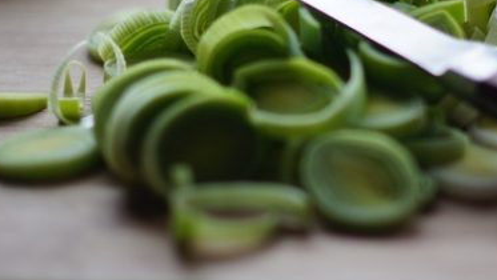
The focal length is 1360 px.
| range to the loose leek strand at (x=11, y=104) | 0.457 m |
| max dimension of the leek slice at (x=235, y=216) | 0.040 m |
| distance camera to the green leek slice at (x=301, y=96) | 0.416 m |
| the green leek slice at (x=301, y=96) tip-to-tip length | 0.040 m |
